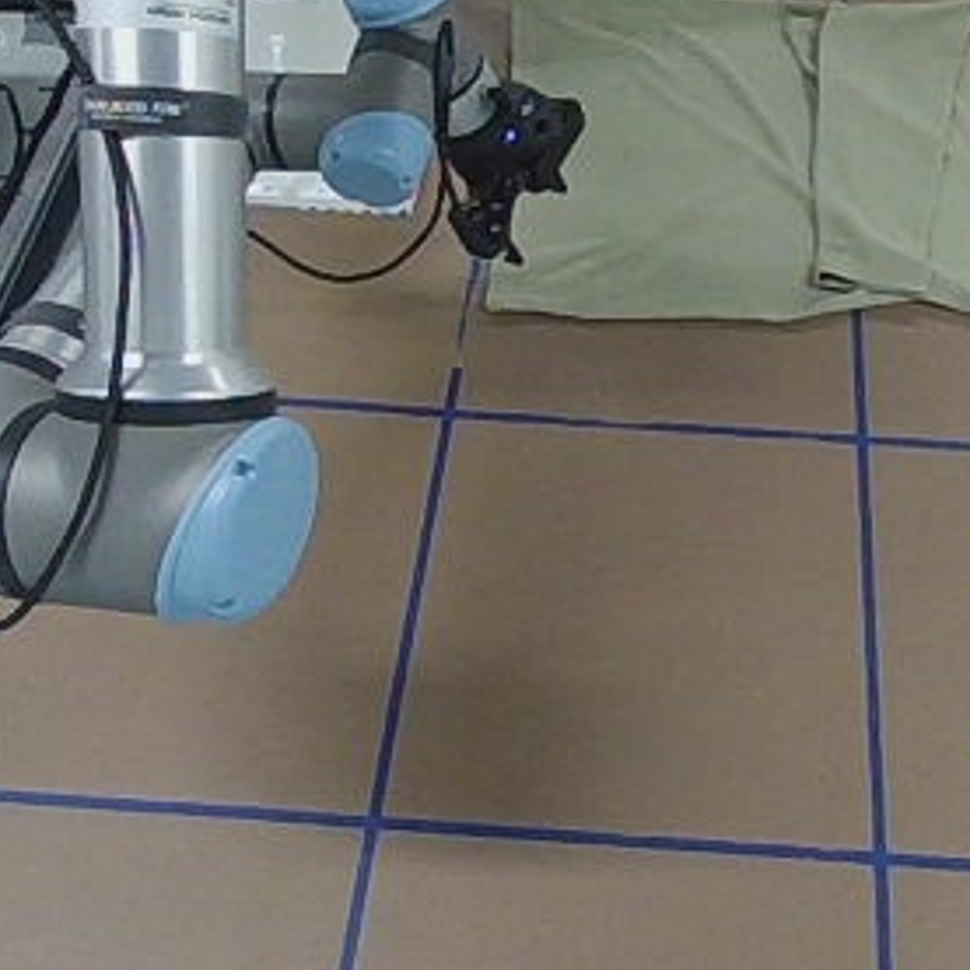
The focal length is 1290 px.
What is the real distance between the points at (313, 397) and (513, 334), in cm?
20.7
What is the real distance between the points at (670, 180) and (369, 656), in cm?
64.7
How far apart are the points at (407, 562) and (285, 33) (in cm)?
56.4
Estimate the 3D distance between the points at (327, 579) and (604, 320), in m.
0.387
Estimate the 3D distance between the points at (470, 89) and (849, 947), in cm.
73.4
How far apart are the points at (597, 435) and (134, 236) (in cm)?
62.4
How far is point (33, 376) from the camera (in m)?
0.762
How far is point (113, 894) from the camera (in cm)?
98.6
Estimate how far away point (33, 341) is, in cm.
79.0
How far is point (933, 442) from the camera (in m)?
1.229
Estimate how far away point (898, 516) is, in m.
1.186
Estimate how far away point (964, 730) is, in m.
1.063
